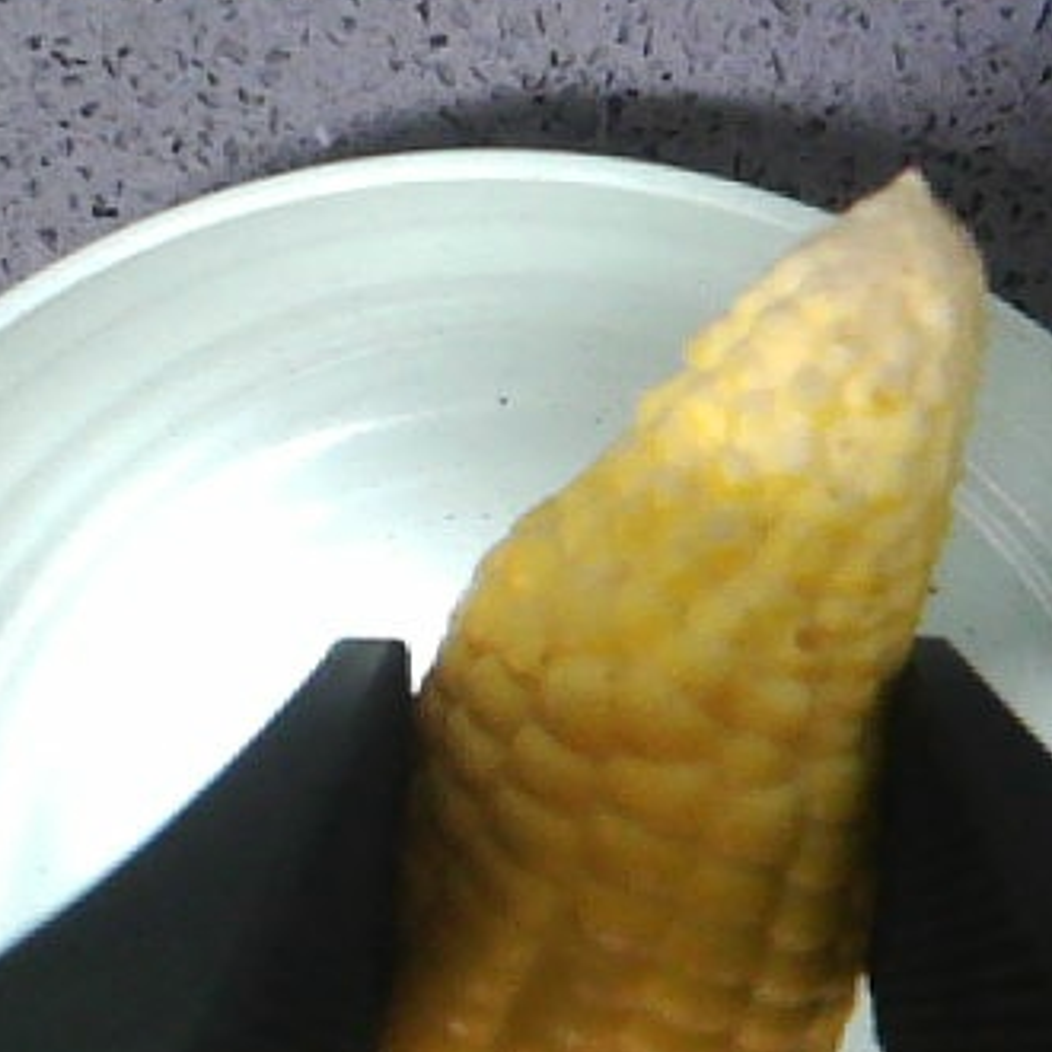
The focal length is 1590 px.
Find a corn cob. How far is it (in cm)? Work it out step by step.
Pixel: (635, 840)
Edge pixels: (449, 638), (874, 723)
Size in the image = √((874 − 449)² + (723 − 638)²) = 433 px
Actual size ≈ 3.0 cm
Depth = focal length × actual size / size in the image = 1590 × 3.0 / 433 = 11.0 cm
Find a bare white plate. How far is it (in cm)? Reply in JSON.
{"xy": [240, 441], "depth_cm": 18.7}
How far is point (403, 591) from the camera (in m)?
0.192
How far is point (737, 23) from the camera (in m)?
0.192
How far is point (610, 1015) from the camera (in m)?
0.108
